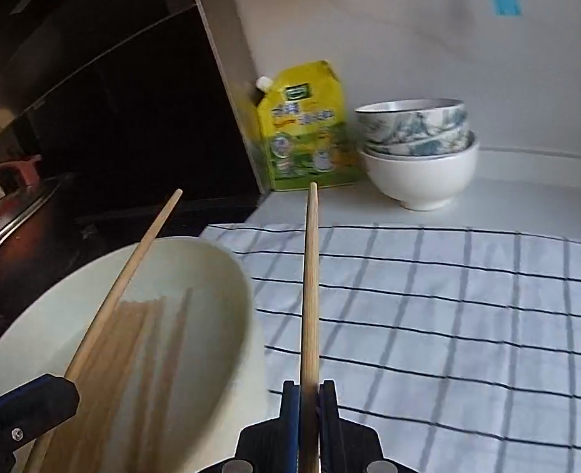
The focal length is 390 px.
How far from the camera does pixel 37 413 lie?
0.387 ft

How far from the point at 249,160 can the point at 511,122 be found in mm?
349

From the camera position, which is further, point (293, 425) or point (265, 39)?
point (265, 39)

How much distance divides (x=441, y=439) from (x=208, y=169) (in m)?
0.477

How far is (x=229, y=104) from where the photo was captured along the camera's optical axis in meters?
0.484

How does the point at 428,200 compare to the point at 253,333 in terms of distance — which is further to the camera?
the point at 428,200

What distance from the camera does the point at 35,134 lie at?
691mm

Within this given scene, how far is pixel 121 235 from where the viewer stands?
0.623m

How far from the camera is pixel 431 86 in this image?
1.442ft

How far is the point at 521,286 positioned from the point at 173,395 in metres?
0.294

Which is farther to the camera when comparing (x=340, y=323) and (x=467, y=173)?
(x=467, y=173)

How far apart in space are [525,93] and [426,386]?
374 mm

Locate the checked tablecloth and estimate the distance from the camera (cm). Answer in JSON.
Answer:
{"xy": [555, 349], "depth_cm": 22.3}

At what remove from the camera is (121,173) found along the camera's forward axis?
646mm

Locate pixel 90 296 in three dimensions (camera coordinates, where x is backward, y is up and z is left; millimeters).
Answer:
(-361, -55, 210)

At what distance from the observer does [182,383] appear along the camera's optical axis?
0.263 metres

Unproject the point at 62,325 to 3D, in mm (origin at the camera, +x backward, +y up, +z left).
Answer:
(-348, -83, 242)

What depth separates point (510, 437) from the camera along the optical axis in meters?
0.183
